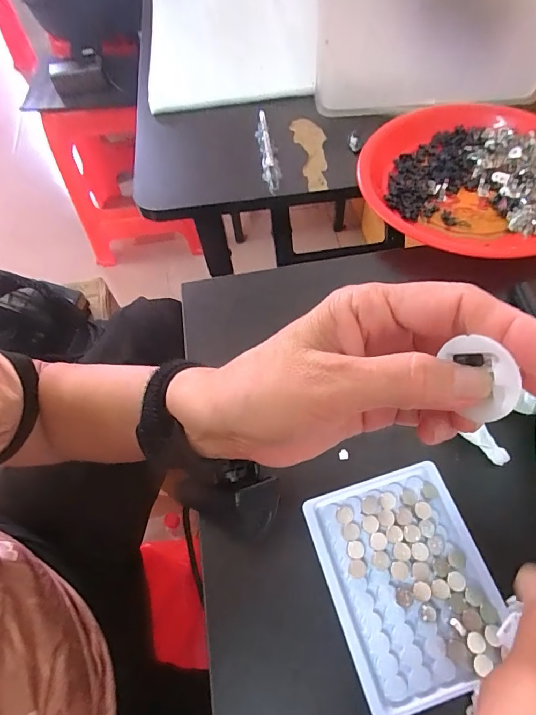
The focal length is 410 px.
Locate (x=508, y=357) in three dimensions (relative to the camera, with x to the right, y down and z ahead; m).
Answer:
(0.083, 0.001, 0.138)

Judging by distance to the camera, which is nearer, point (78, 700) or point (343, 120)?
point (78, 700)

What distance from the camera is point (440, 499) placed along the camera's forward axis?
267 millimetres

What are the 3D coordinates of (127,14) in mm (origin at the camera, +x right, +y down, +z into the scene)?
(-305, -743, 1027)

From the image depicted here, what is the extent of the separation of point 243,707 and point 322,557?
0.325m

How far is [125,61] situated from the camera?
1.074m

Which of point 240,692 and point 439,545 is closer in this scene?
point 439,545

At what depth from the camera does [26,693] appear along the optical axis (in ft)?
0.772

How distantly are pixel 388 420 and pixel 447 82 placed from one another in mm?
428

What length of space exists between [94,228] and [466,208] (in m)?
1.214

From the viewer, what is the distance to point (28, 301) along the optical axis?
68.8 centimetres

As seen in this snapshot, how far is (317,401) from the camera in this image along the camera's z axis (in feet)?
0.496

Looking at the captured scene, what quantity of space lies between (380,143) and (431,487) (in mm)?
368

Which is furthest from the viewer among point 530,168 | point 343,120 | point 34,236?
point 34,236

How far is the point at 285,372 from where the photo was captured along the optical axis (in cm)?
15.7

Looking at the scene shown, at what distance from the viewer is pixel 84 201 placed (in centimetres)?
132.5

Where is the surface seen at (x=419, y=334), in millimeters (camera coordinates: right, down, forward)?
(60, -7, 160)

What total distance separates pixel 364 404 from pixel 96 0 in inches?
49.64

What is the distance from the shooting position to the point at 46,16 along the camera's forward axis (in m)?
1.180

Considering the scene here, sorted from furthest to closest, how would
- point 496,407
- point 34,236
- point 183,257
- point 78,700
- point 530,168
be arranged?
1. point 34,236
2. point 183,257
3. point 530,168
4. point 78,700
5. point 496,407

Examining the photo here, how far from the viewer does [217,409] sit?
0.173m

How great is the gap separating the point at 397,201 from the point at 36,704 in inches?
19.38

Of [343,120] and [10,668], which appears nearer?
[10,668]
